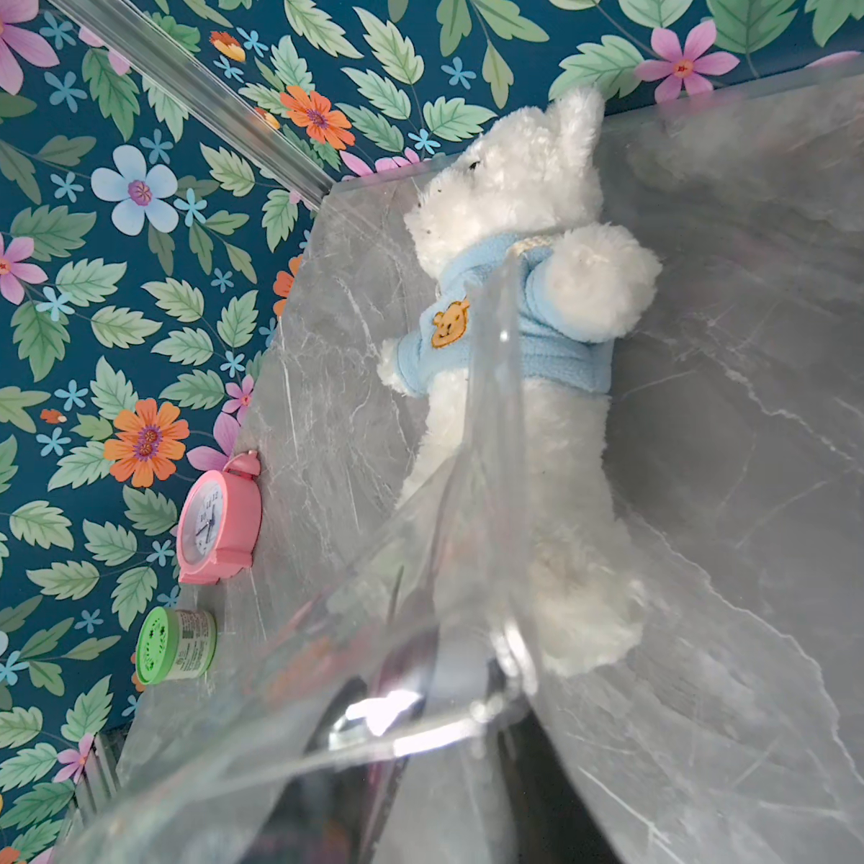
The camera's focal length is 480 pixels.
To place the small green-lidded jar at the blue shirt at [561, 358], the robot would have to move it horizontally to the right in the image.
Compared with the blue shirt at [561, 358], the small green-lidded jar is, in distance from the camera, farther.
